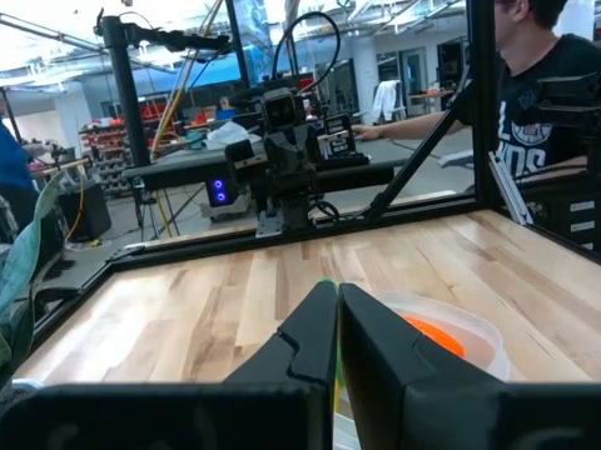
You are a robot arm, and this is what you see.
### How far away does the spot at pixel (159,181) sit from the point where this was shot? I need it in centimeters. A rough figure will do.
about 113 centimeters

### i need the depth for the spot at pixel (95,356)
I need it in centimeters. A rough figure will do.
about 50 centimeters

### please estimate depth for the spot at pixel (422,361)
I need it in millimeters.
about 64 millimeters

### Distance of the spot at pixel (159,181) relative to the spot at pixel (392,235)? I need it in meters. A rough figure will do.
about 0.71 meters

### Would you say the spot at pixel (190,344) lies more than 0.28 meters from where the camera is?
yes

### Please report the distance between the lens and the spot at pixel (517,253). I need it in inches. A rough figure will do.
about 22 inches

